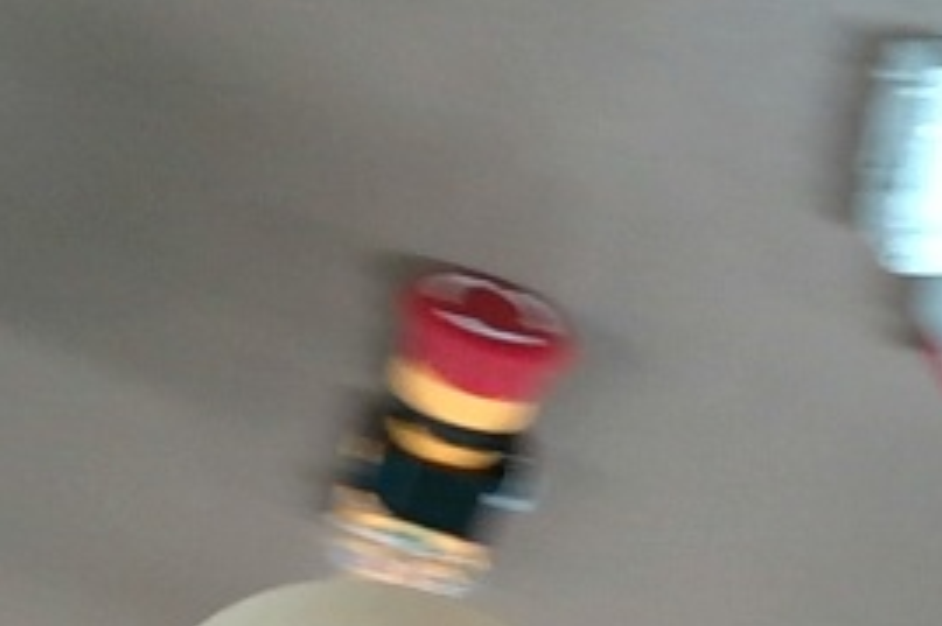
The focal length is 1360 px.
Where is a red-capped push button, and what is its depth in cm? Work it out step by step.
Location: (481, 330)
Edges: (404, 306), (564, 366)
Apparent size = sqrt((564 - 404)**2 + (366 - 306)**2) = 171 px
Actual size ~ 3.9 cm
Depth = focal length * actual size / apparent size = 1360 * 3.9 / 171 = 31.0 cm
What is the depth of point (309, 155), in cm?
31.2
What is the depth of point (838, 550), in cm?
34.7
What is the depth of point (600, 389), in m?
0.33
